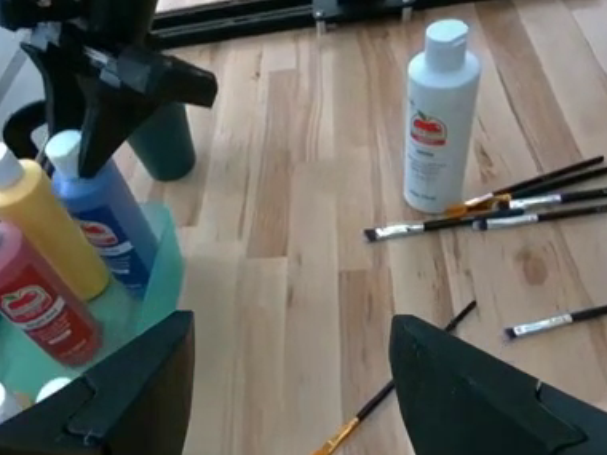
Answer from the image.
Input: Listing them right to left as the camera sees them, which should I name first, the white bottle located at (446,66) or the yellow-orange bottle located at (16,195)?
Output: the white bottle
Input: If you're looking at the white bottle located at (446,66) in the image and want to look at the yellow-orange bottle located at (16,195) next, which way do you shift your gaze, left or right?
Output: left
